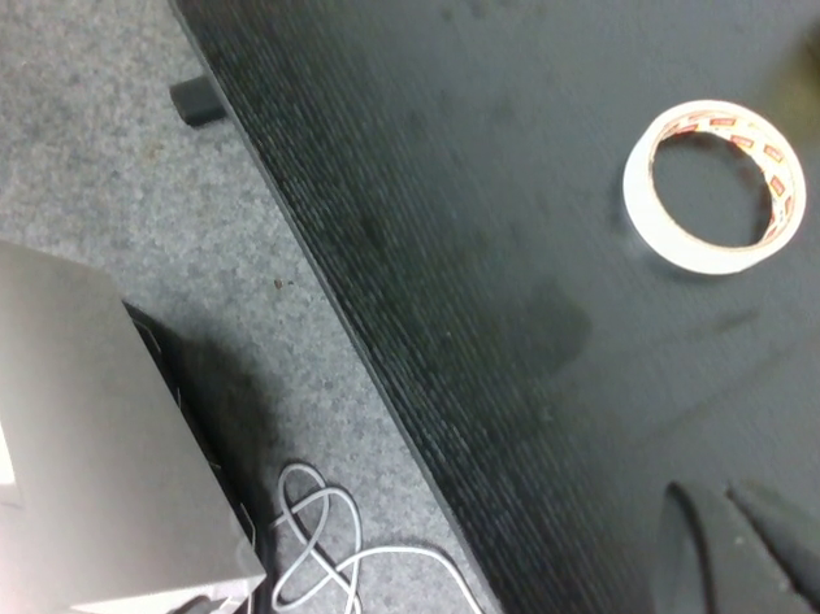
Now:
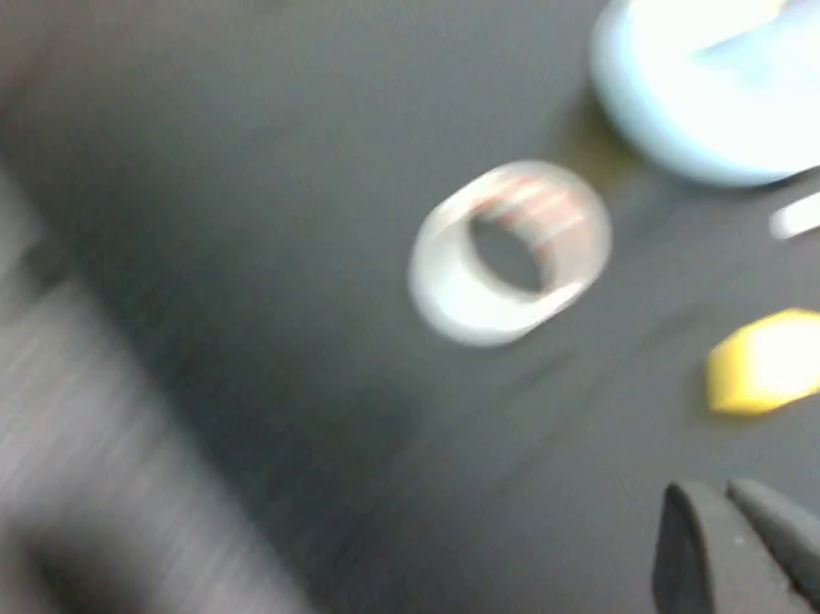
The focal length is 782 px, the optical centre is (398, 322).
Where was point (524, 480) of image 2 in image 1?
[680, 430]
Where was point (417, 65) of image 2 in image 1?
out of view
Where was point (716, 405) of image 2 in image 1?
out of view
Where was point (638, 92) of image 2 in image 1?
out of view
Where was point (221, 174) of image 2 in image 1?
[440, 30]
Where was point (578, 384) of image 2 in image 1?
[767, 345]
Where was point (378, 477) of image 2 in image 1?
[530, 387]
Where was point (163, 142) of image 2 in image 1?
out of view
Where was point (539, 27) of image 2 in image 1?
out of view
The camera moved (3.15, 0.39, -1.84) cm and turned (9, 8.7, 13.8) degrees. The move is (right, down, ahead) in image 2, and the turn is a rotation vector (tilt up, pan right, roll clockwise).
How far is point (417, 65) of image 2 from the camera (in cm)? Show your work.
In image 1: out of view, so can't triangulate
Depth ≈ 55.0 cm
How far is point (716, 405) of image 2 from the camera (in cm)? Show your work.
In image 1: out of view, so can't triangulate
Depth ≈ 49.0 cm
